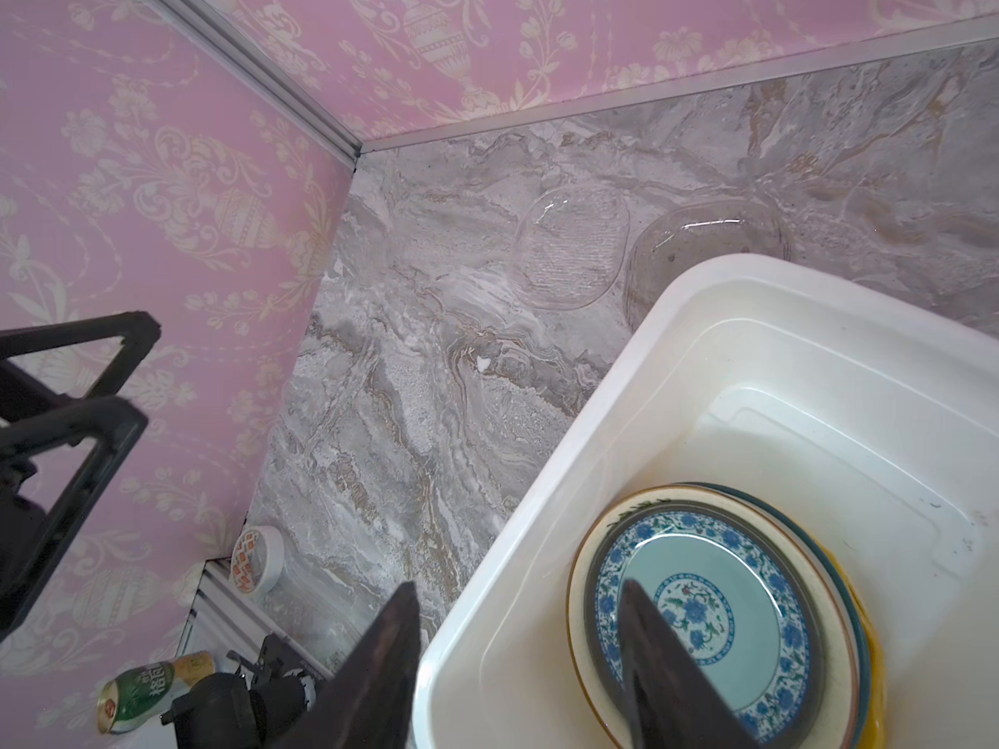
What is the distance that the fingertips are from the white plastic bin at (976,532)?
14.4 in
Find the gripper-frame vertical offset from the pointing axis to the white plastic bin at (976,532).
5.1 in down
